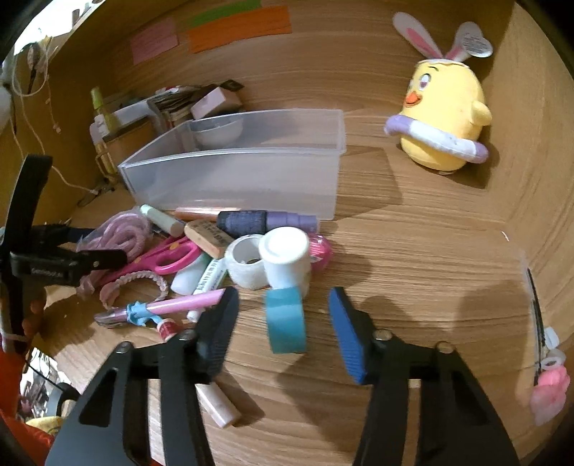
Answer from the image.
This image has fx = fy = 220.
### Is the teal tape roll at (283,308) thinner than 0.3 in across? (yes/no)
no

### Find the teal tape roll in the image. Is the yellow plush chick to the right or left of it?
right

### Looking at this image, is the yellow plush chick placed to the right or the left of the white tube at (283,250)?
right

### Considering only the image's vertical axis, to reach the yellow plush chick, which way does the white tube need to move?
up

